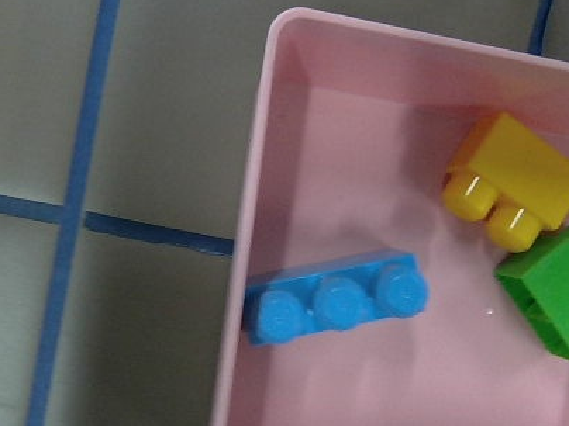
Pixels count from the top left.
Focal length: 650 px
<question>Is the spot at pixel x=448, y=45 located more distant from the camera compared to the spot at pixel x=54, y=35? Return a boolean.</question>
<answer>false</answer>
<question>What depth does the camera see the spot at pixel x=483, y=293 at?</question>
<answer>Close to 15.5 inches.</answer>
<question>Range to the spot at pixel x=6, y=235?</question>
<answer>13.8 inches or so.</answer>
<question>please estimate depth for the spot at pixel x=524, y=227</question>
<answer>That's 14.4 inches.</answer>
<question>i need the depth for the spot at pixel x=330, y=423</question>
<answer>The depth is 15.0 inches.</answer>
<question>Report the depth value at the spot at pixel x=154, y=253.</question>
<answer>Depth: 14.3 inches.</answer>
